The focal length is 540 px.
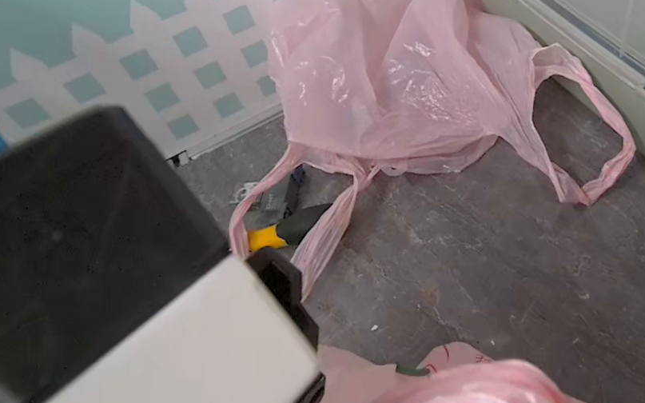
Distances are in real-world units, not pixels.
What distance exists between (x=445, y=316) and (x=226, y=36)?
0.419 m

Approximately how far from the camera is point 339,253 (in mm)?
558

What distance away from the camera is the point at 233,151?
689 millimetres

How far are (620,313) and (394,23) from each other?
1.282ft

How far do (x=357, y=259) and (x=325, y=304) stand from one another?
0.050m

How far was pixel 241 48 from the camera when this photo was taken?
2.341 feet

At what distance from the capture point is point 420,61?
1.931 ft

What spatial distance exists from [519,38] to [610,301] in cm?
26.7

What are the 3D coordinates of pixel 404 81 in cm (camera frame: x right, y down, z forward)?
(9.2, -12.6, 58.9)

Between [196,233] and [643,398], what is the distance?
1.398 ft

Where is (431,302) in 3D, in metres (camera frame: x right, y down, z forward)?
(0.102, 0.086, 0.492)

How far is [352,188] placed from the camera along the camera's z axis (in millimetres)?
554

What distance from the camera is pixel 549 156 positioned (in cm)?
53.3

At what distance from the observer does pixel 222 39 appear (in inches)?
27.47

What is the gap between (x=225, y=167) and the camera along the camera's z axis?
678mm

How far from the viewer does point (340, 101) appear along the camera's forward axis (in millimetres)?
561

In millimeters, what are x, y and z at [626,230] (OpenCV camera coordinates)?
(287, 27, 460)
